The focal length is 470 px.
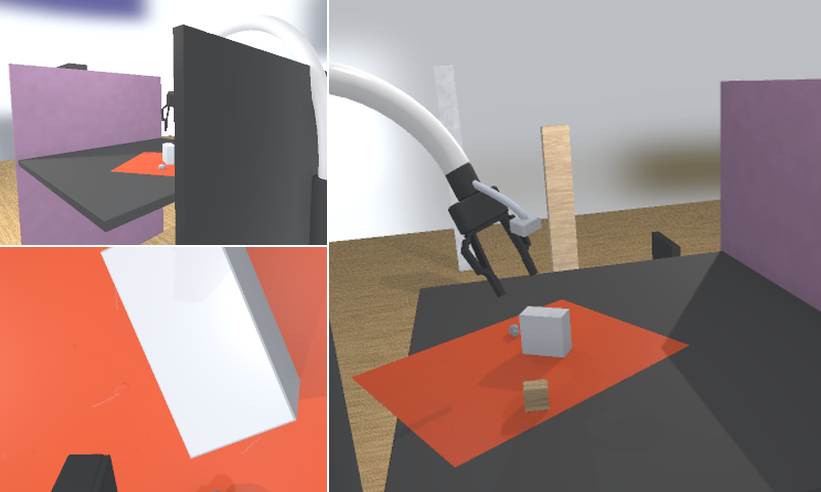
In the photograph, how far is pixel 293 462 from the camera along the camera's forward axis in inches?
10.01

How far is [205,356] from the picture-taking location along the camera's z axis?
175 mm

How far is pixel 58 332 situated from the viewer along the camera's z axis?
283 mm

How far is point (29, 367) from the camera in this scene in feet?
0.96

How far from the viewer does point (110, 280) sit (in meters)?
0.27

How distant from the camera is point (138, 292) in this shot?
0.18 meters

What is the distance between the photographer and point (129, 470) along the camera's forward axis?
284 mm
